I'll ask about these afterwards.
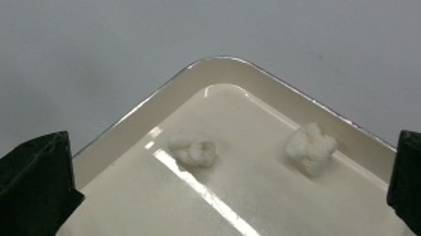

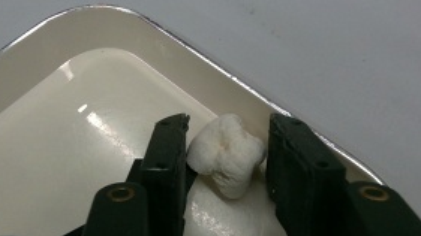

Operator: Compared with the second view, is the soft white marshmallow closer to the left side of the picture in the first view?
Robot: no
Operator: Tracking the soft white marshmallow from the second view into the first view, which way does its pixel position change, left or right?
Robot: right
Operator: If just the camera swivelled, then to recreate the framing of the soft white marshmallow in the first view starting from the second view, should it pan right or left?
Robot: left
